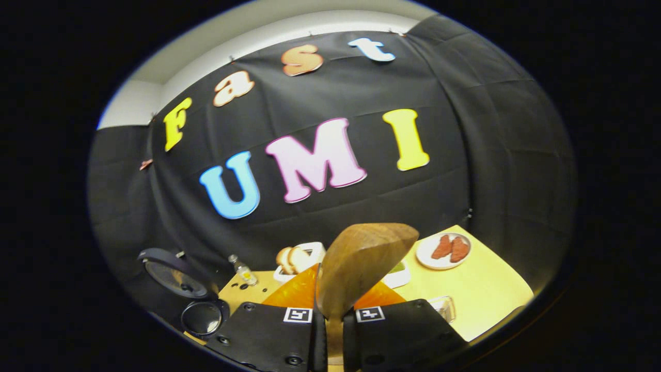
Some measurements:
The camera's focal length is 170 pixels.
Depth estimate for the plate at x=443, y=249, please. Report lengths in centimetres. 45.7 cm
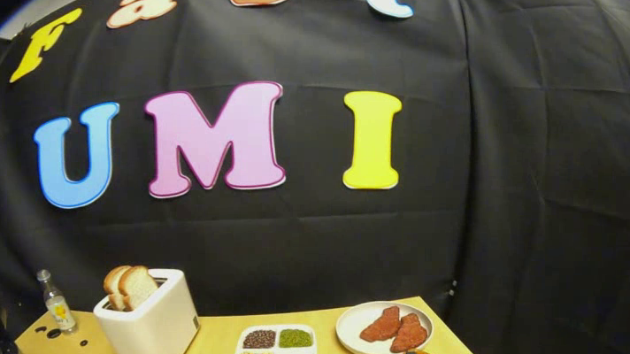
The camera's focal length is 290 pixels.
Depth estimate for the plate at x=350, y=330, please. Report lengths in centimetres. 49.9 cm
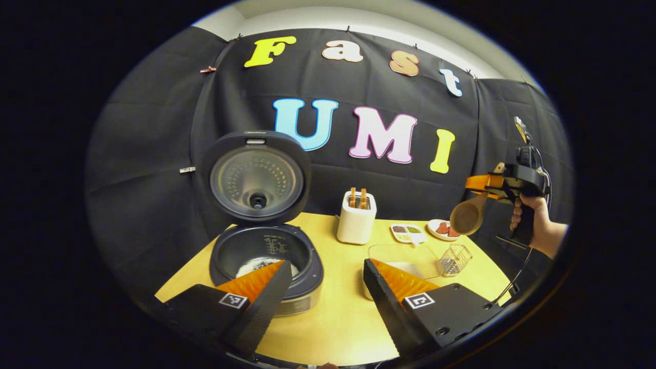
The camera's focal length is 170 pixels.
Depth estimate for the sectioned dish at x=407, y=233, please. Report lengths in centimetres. 64.7 cm
